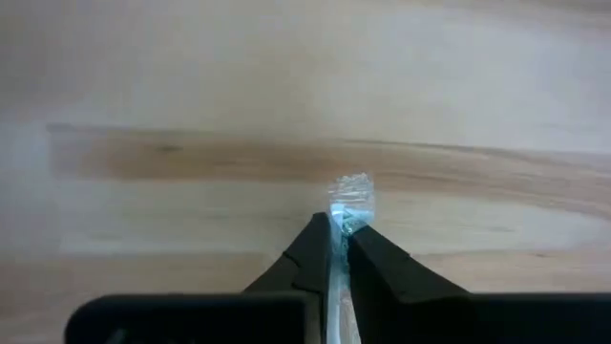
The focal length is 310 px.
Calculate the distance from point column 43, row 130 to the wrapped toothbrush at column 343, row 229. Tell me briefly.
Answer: roughly 10.2 centimeters
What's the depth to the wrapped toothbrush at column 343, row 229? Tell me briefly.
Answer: Estimated at 10.0 centimeters.
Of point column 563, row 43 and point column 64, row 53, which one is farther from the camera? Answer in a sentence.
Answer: Point column 563, row 43 is the more distant one.
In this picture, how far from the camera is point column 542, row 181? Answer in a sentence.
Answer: Point column 542, row 181 sits about 13.1 centimeters away.
